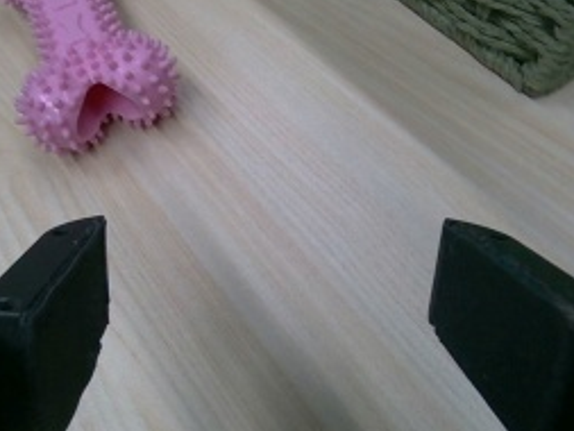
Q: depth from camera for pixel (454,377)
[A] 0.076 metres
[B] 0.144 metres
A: B
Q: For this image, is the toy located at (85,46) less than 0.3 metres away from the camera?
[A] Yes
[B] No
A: A
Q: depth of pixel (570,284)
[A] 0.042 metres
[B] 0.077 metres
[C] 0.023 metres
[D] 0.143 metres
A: B
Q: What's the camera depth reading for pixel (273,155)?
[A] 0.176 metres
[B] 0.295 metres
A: A
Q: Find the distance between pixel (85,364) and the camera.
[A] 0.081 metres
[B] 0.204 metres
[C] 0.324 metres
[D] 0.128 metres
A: A
